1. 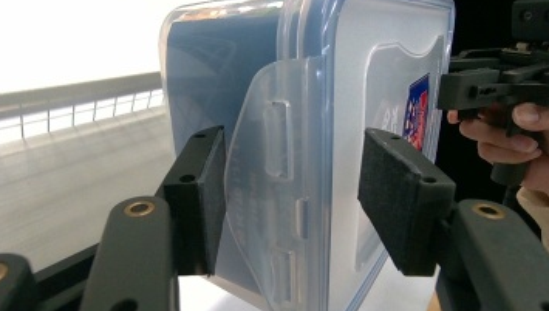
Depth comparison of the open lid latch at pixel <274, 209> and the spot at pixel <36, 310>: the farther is the open lid latch at pixel <274, 209>.
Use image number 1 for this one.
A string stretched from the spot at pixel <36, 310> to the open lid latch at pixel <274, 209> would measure 2.8 in.
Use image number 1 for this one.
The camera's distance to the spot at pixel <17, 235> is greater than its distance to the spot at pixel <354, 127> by 6.4 in.
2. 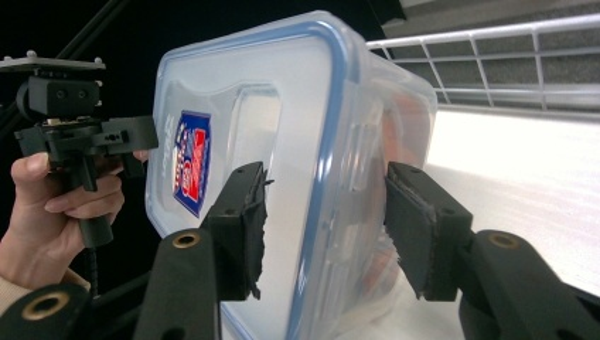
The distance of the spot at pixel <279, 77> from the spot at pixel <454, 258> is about 3.3 in.
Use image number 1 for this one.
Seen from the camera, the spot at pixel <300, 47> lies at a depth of 3.8 in.
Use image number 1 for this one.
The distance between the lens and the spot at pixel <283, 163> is 4.2 in.
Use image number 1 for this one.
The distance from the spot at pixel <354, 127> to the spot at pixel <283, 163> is 1.5 in.
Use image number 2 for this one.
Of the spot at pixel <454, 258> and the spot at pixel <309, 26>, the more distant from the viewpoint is the spot at pixel <309, 26>.
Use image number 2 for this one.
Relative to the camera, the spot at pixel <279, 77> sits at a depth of 4.6 in.
